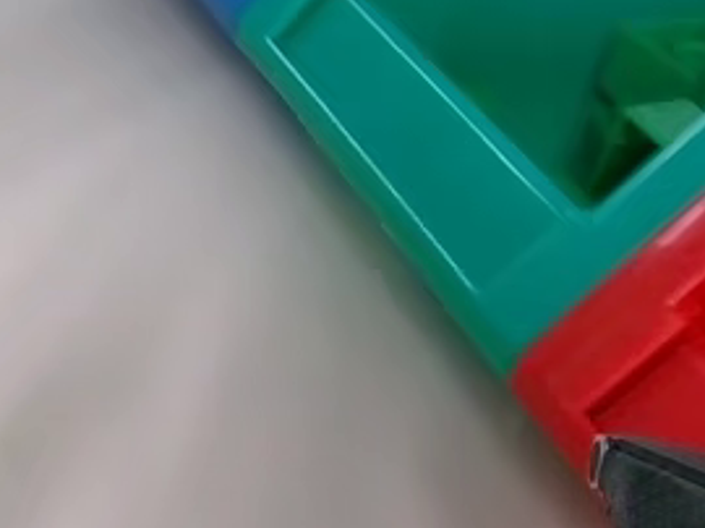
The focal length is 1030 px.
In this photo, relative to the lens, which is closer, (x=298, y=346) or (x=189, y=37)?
(x=298, y=346)

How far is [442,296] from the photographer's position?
0.663 feet

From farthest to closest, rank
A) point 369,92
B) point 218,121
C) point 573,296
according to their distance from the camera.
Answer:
point 218,121, point 369,92, point 573,296

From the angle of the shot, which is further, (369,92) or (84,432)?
(369,92)

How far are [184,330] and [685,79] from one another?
0.492 feet

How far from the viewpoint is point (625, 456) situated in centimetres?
10.1

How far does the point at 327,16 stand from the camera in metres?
0.237

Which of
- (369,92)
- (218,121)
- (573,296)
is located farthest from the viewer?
(218,121)

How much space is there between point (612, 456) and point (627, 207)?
0.278 feet

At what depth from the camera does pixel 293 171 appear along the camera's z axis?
0.856 feet

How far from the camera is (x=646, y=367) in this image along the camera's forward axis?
170 mm

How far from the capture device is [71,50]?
290 millimetres

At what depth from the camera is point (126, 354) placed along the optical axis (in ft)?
0.670

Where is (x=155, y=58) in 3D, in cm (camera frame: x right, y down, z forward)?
(-5.6, -5.7, 29.4)

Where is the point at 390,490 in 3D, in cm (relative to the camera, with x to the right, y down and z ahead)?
(0.7, 4.1, 18.9)

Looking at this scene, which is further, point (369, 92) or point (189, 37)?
point (189, 37)

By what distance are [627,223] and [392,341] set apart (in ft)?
0.191

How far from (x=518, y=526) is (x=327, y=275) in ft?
0.238

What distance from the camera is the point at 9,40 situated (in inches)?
11.34

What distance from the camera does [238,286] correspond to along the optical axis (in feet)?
0.739

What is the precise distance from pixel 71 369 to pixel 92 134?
0.082 metres

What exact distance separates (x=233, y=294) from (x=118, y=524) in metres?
0.065

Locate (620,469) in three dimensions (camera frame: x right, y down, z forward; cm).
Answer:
(2.5, 2.0, 10.2)
